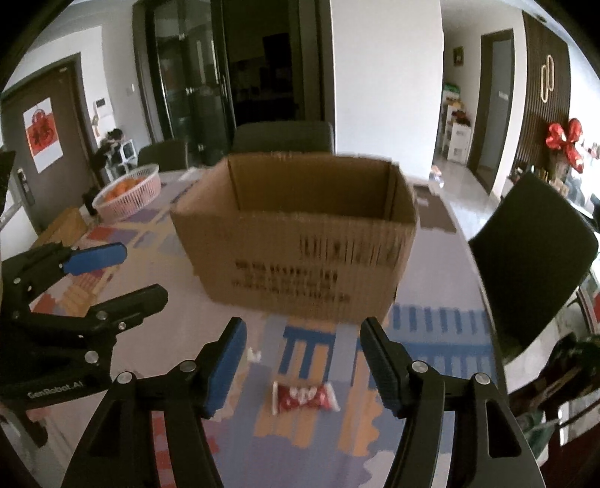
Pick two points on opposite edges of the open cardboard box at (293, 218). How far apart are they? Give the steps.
Actual span ≈ 20.7 cm
Opposite edges: (284, 315), (300, 153)
Apparent span = √((300 - 284)² + (315 - 153)²) = 163 px
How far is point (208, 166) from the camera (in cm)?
175.2
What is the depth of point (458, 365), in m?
0.211
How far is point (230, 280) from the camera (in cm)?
25.3
